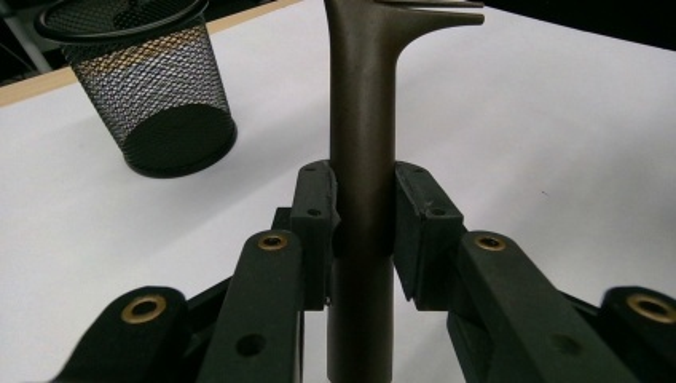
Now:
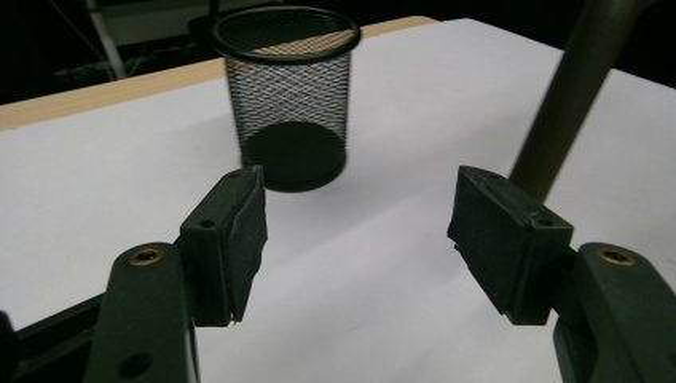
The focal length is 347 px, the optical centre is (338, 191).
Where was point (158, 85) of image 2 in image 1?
[54, 85]
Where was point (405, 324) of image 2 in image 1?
hidden
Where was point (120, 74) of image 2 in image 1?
hidden
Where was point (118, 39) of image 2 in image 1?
[41, 43]
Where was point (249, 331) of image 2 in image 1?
hidden
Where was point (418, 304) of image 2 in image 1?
hidden
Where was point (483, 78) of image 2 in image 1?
hidden
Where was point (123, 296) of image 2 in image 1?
on the gripper
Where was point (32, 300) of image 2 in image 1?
out of view
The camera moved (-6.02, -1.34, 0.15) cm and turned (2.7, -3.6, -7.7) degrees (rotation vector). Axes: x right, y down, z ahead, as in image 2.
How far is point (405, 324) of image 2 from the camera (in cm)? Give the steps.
Match in image 1: hidden, so can't triangulate
Depth by eye ≈ 17.9 cm
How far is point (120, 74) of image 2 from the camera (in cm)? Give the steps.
Match in image 1: hidden, so can't triangulate
Depth by eye ≈ 143.5 cm
